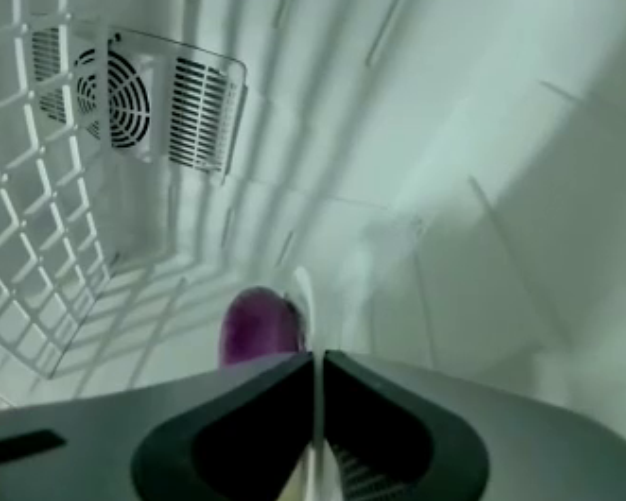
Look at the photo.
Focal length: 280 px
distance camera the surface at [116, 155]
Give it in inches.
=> 8.5 in
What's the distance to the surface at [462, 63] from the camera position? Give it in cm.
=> 14.1 cm
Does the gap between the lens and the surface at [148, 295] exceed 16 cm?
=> Yep
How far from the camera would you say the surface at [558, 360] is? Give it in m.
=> 0.079 m
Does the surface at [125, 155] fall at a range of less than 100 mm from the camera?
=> Nope
